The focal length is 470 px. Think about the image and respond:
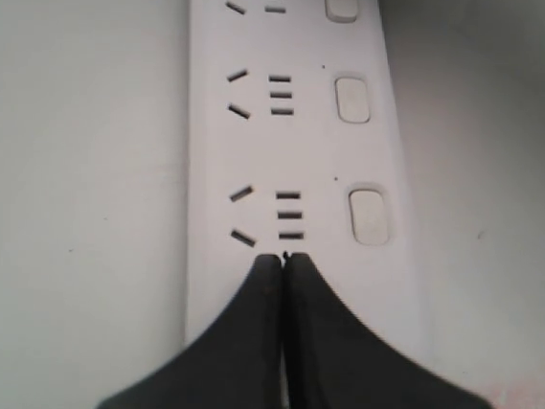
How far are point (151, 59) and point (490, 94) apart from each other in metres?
0.140

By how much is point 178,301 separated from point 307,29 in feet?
0.337

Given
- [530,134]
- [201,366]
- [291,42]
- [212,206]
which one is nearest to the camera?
[201,366]

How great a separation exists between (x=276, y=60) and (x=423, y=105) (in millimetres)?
69

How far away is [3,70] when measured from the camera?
16.3 centimetres

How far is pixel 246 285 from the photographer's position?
0.099 m

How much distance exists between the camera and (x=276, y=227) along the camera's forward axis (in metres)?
0.140

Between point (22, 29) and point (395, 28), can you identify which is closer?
point (22, 29)

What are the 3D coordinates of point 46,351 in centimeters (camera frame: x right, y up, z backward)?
(-6.4, -4.1, -13.8)

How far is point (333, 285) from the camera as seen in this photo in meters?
0.137

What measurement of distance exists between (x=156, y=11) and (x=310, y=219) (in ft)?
0.350

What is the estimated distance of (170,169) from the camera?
16.2 centimetres

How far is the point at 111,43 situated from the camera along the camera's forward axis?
0.573 ft

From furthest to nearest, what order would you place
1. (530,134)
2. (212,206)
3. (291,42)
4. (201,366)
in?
(530,134)
(291,42)
(212,206)
(201,366)

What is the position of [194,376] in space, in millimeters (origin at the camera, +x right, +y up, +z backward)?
(-10, -23, -65)

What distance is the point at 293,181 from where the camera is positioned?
14.5 cm

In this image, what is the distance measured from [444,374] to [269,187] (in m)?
0.083

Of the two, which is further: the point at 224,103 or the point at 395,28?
the point at 395,28

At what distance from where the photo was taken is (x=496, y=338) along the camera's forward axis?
0.163 metres

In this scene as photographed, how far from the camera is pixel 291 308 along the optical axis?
3.75 inches

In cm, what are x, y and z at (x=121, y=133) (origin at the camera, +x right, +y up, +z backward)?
(-5.2, 2.5, -16.4)

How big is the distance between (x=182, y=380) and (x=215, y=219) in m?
0.077

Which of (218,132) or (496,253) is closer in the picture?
(218,132)
